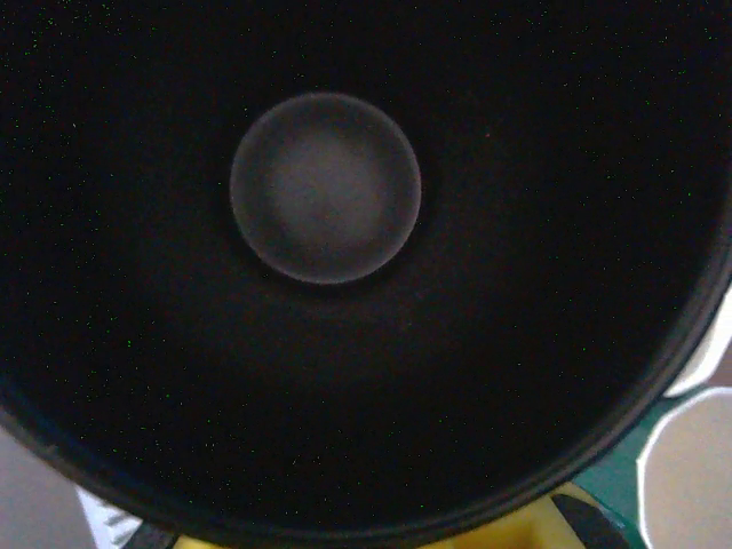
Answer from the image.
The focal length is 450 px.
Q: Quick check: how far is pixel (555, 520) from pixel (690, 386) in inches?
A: About 6.4 inches.
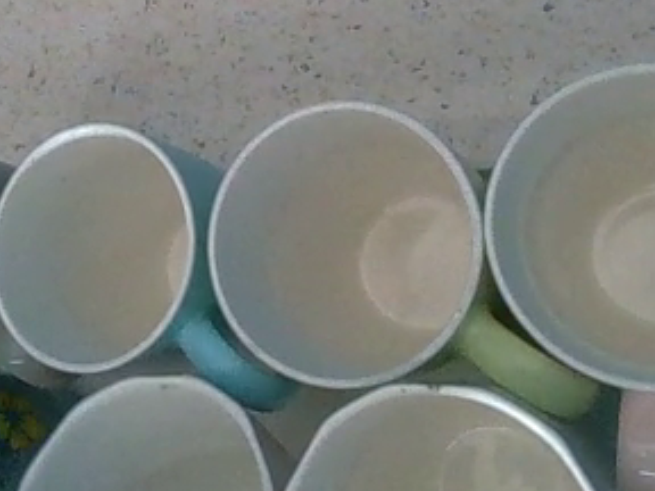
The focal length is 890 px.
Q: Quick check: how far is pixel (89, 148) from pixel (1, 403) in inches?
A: About 4.1 inches.
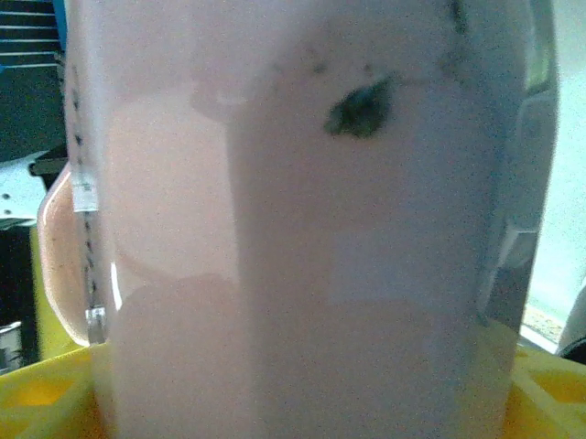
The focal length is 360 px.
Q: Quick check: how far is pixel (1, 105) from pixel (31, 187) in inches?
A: About 13.2 inches.
